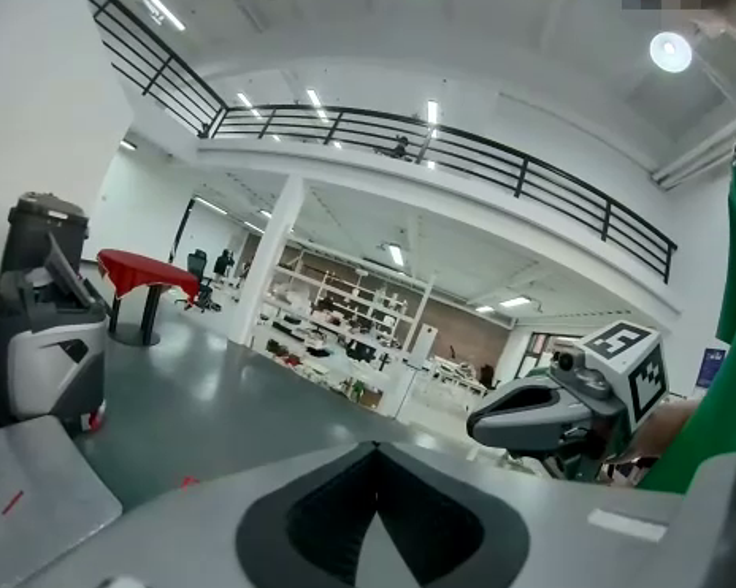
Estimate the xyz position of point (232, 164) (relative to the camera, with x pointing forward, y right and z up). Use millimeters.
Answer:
(3496, -2173, 2150)

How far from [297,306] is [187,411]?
6.323ft

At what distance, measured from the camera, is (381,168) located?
2.85 m

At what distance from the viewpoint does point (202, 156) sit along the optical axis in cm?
371.9

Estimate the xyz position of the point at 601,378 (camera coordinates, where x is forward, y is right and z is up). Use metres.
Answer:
(0.161, 0.220, -0.071)

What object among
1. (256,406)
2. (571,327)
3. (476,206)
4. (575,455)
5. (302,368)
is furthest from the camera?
(571,327)

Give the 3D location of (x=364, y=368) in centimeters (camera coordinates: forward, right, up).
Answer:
(323.4, -6.0, -103.1)

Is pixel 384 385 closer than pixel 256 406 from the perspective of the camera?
No

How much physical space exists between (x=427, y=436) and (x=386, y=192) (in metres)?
3.06

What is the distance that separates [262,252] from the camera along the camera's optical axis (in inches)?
123.53

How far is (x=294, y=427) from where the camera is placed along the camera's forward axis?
1.81 m

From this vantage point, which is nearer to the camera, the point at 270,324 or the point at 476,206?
the point at 476,206

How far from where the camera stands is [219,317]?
15.901ft

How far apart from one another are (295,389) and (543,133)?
16.618 feet

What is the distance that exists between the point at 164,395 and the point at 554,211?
464.5 cm

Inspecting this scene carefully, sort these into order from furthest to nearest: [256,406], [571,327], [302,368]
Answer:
[571,327], [302,368], [256,406]

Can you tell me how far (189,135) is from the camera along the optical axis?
3.50 metres

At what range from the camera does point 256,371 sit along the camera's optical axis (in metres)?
2.59

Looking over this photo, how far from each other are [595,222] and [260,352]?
5180 millimetres

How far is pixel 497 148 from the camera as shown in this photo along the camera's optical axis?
9.465 feet

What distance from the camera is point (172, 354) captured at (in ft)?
6.76

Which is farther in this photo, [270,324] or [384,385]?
[270,324]

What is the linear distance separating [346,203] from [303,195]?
1.15m
